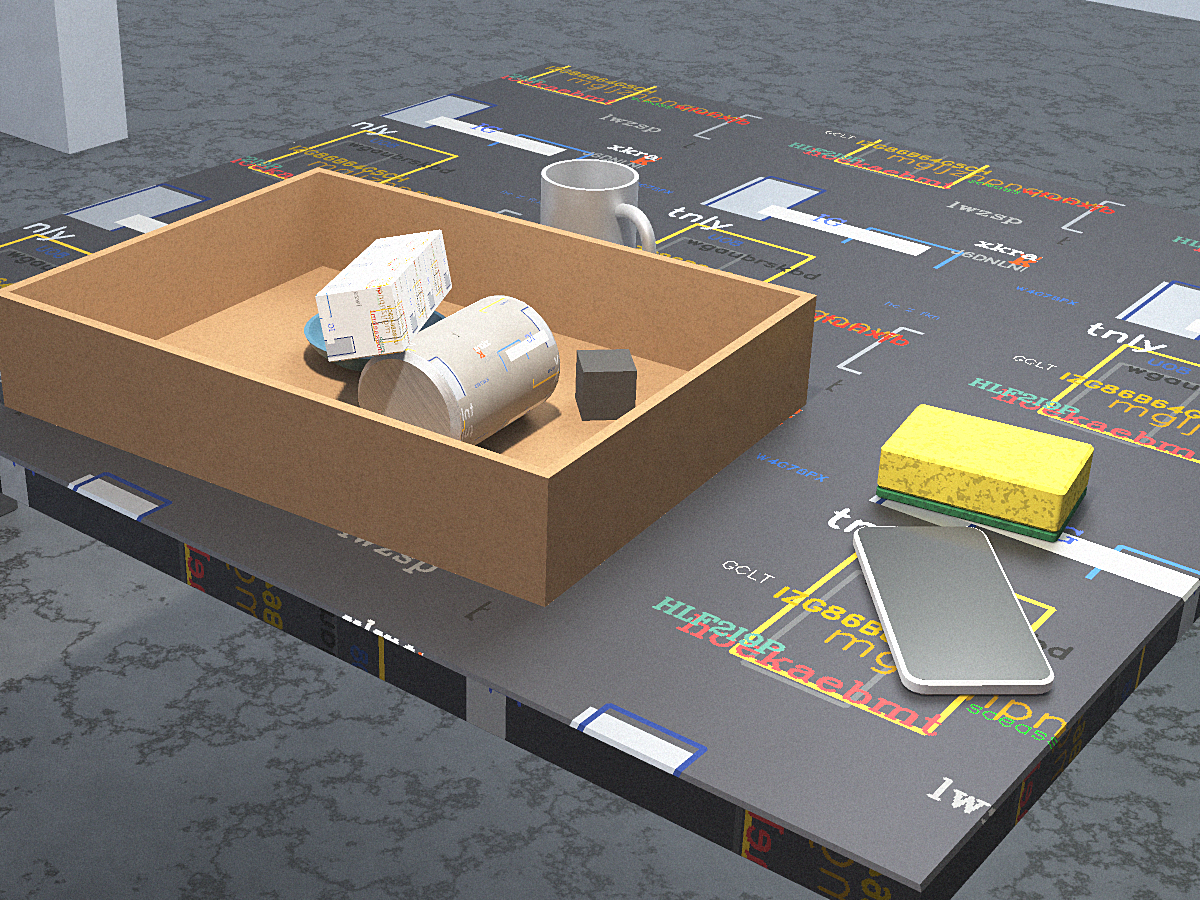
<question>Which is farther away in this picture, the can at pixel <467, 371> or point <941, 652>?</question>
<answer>can at pixel <467, 371></answer>
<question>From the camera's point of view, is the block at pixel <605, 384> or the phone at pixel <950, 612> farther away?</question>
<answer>block</answer>
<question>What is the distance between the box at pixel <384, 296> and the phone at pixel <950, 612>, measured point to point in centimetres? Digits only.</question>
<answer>35.3</answer>
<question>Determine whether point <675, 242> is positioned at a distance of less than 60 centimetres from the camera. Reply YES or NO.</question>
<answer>NO.</answer>
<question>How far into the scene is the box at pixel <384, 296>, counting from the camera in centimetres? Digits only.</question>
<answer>101.9</answer>
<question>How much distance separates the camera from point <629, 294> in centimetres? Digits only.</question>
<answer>120.5</answer>
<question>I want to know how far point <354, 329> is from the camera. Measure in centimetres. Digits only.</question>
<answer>102.6</answer>
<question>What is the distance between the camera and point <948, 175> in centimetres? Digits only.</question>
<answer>159.6</answer>
